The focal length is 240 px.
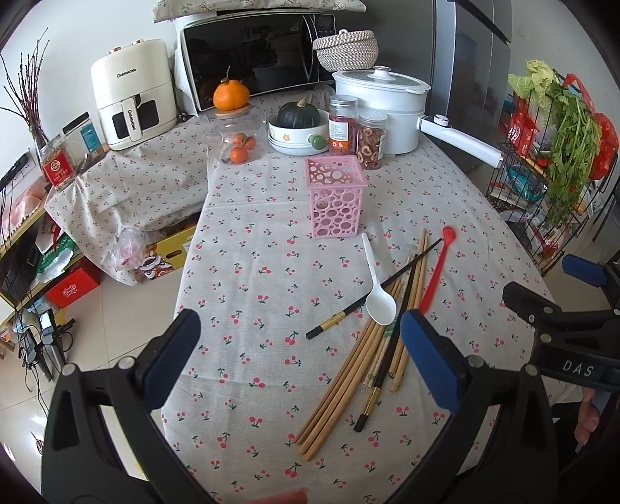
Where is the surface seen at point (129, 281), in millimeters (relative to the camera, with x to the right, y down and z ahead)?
(-564, 125, 640)

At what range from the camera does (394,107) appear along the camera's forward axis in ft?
1.316

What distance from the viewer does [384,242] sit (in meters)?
0.344

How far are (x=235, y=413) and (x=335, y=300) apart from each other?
18.0 cm

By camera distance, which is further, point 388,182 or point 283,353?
point 388,182

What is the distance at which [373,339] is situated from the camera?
242 mm

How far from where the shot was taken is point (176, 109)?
1.778 feet

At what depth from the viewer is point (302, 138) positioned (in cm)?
47.1

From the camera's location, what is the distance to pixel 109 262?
0.599 meters

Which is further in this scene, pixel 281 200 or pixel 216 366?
pixel 281 200

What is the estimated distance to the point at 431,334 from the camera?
3.16 inches

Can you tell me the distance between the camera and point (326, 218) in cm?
32.6

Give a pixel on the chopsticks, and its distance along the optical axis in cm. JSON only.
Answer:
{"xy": [349, 368], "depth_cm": 22.3}

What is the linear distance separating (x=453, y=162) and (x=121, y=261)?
901 millimetres

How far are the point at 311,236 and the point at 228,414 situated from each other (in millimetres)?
270

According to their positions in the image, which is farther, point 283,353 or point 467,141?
point 467,141

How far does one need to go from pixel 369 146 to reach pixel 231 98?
0.997 feet

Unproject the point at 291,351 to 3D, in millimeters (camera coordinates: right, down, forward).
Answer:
(-9, 119, 246)
